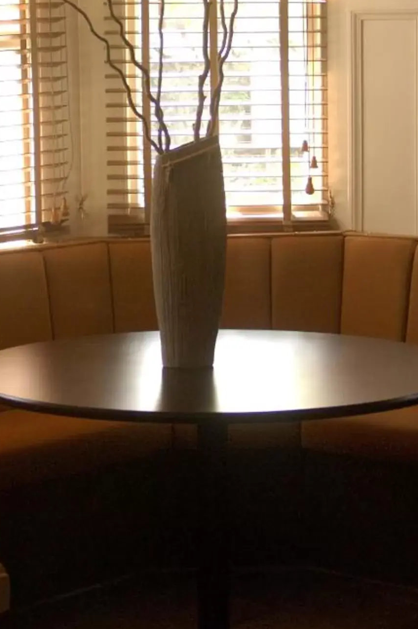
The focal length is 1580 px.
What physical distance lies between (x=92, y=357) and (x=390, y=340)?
814mm

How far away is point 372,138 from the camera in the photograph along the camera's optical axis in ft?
16.0

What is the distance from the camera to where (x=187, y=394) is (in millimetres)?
3306

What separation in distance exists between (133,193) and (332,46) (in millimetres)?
773

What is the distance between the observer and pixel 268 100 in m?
4.88

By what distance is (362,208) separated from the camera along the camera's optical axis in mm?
4911

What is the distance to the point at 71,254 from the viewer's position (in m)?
4.53

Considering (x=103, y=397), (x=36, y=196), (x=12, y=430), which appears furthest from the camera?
(x=36, y=196)

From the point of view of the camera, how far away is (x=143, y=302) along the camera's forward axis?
15.0 feet

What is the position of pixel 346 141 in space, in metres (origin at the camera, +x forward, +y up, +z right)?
(4.91, 0.54, 0.43)

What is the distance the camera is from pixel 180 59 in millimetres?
4809

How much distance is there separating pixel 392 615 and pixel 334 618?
0.15 meters

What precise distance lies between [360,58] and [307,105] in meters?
0.22

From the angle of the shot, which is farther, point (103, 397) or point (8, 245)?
point (8, 245)

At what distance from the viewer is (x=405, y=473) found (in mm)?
4193

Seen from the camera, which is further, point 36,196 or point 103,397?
point 36,196

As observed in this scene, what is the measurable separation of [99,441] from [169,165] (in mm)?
899

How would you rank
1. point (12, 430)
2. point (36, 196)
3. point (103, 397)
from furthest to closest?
point (36, 196)
point (12, 430)
point (103, 397)

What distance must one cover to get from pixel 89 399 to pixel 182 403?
19cm

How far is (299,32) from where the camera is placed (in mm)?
4895

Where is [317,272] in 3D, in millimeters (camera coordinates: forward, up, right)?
(4586, 121, 313)

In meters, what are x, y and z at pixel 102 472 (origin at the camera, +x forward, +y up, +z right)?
(4.27, -0.42, -0.29)

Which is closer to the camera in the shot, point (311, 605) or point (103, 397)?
point (103, 397)
